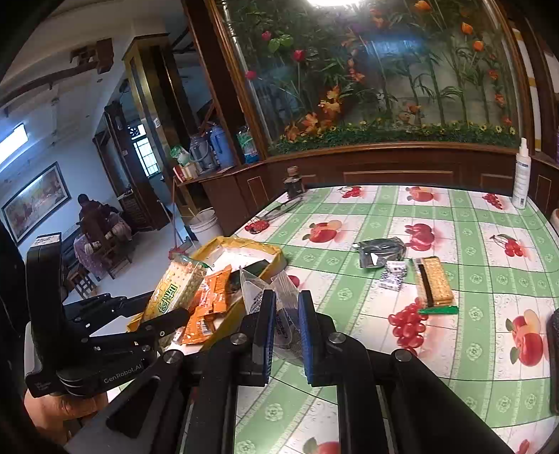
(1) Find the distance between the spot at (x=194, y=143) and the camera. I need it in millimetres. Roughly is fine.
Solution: Around 1628 mm
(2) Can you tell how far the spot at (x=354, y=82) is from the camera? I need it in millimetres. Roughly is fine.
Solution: Around 980 mm
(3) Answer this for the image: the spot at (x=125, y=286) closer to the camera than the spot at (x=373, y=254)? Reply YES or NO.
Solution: NO
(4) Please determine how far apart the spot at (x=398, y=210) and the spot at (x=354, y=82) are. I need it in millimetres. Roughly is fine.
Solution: Around 953 mm
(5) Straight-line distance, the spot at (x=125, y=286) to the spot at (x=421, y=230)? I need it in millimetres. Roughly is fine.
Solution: Around 2857 mm
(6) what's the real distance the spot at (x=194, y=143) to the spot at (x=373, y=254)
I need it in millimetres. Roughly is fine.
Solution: Around 1732 mm
